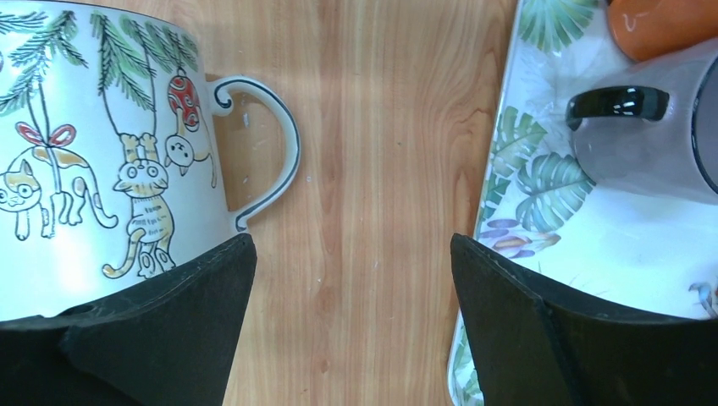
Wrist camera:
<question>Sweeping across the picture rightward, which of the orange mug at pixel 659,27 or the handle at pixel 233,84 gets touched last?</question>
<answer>the orange mug</answer>
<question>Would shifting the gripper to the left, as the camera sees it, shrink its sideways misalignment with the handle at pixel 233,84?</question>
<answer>yes</answer>
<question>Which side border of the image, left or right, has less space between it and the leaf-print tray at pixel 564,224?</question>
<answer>right</answer>
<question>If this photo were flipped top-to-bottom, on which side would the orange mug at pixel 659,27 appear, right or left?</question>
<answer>right</answer>
